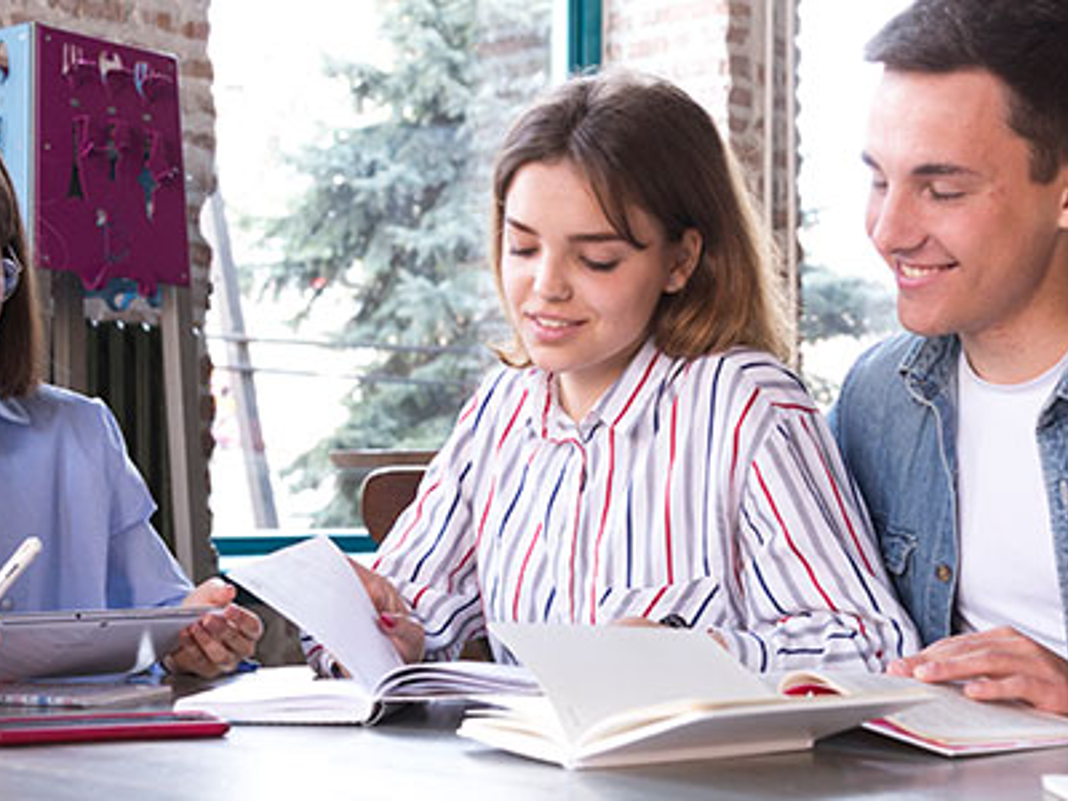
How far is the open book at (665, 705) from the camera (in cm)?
143.6
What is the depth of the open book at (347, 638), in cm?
176.4
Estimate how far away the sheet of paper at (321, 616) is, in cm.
182.5
